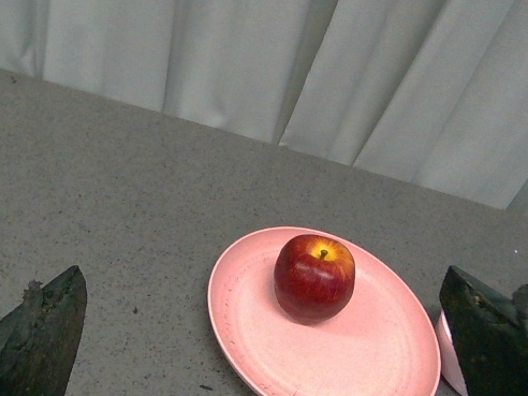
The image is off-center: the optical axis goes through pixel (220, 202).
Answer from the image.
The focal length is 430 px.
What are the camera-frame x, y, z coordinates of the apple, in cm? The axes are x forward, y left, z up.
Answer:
(38.2, -8.4, -5.6)
